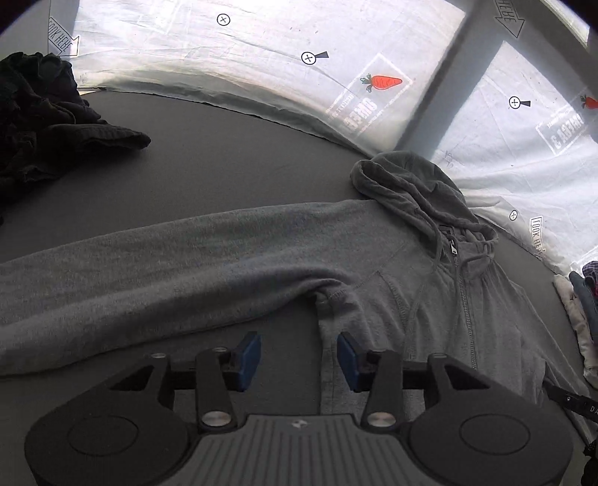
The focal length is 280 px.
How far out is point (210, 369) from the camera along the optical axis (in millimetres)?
84

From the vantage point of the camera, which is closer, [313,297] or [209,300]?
[209,300]

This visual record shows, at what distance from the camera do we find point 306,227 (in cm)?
29.2

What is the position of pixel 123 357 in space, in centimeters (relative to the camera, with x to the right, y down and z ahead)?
(-12.0, 5.9, 15.9)

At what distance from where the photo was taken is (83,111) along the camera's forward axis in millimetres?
268

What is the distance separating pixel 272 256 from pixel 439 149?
1.411ft

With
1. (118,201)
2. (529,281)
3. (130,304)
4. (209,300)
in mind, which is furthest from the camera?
(529,281)

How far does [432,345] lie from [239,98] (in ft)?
1.70

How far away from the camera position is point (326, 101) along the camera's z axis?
457mm

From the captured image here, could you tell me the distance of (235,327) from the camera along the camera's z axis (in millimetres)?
204

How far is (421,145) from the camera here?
459 millimetres

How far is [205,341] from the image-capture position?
0.19 meters

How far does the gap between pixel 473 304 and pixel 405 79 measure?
15.22 inches

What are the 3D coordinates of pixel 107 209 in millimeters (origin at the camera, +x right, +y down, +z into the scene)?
(-191, -63, 230)

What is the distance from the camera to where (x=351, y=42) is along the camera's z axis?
0.35m

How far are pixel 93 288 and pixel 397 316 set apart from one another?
0.842 feet

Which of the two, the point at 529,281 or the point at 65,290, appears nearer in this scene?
the point at 65,290
